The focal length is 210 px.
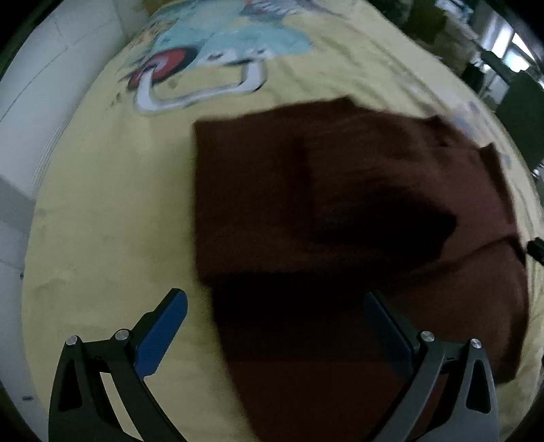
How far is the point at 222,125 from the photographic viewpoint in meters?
0.20

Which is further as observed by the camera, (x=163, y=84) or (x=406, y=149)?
(x=163, y=84)

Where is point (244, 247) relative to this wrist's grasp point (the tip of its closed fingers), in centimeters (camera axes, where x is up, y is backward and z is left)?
(2.1, -2.7, 2.2)

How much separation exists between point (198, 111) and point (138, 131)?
100 millimetres

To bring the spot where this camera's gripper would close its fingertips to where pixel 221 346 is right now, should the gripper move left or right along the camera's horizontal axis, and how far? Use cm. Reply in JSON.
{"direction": "left", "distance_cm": 4.3}

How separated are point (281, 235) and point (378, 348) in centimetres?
13.4

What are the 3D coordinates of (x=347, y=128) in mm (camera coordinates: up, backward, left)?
(97, -177, -72)

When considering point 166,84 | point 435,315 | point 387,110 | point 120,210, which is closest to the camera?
point 435,315

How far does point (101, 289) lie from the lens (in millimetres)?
168

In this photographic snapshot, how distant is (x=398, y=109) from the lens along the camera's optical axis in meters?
0.25

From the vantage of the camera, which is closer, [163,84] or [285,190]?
[285,190]

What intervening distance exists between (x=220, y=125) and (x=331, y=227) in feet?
0.50

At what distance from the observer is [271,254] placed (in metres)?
0.15

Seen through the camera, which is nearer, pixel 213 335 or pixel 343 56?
pixel 213 335

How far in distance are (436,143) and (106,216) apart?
0.46 meters

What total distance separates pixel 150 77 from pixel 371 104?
1.437ft

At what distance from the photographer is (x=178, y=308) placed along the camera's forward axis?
0.327 feet

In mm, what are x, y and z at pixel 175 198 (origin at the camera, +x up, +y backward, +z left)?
(32, -199, 101)

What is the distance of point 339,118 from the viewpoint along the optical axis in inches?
8.38

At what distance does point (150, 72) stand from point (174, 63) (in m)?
0.06

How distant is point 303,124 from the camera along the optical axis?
0.21 m

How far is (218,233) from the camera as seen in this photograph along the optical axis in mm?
163

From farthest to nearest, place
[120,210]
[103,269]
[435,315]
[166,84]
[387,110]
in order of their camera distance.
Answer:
[166,84], [387,110], [120,210], [103,269], [435,315]

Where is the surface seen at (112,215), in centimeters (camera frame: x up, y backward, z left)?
(1.6, -19.6, 19.3)

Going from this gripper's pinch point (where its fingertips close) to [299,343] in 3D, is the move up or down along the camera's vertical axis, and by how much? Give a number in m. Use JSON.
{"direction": "down", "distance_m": 0.057}

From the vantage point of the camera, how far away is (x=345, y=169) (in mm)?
159

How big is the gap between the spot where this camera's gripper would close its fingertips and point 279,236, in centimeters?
4.2
